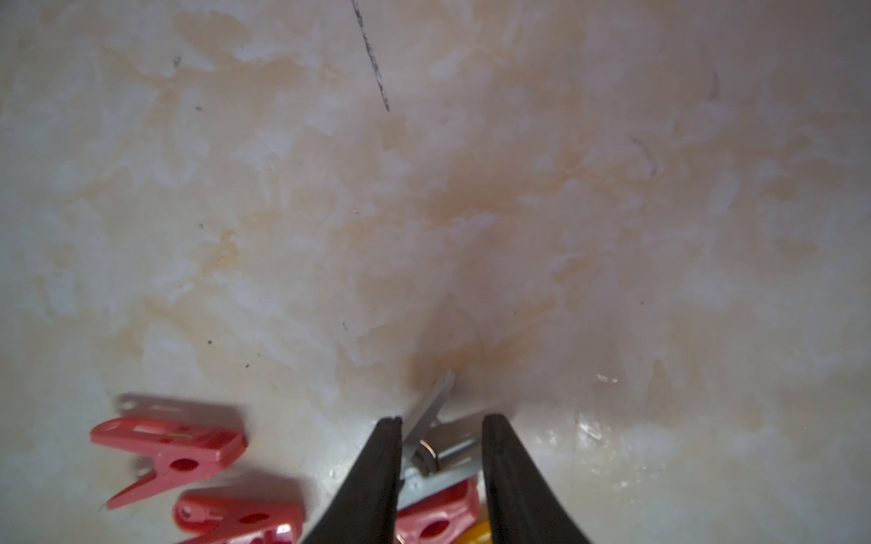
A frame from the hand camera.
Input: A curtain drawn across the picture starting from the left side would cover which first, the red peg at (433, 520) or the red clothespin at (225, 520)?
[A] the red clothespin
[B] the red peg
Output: A
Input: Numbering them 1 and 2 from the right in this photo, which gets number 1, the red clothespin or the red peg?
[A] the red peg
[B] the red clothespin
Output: A
